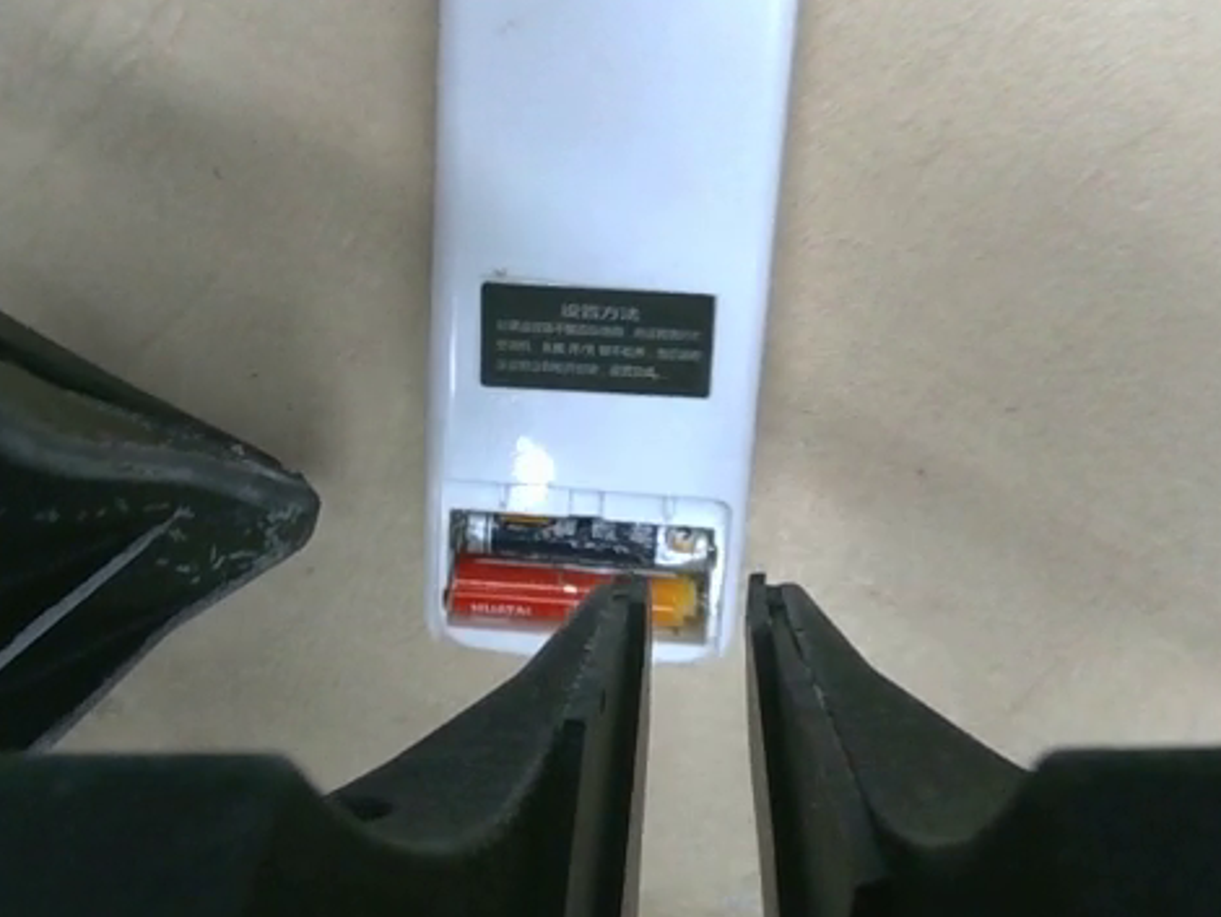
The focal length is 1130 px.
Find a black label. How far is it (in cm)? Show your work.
Location: (567, 339)
Edge pixels: (484, 334), (712, 347)
Span in the image = √((712 − 484)² + (347 − 334)²) = 228 px
Actual span ≈ 3.6 cm
Depth = focal length × actual span ÷ span in the image = 1130 × 3.6 ÷ 228 = 17.8 cm
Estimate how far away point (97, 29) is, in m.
0.183
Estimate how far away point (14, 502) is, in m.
0.127
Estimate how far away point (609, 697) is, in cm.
11.4
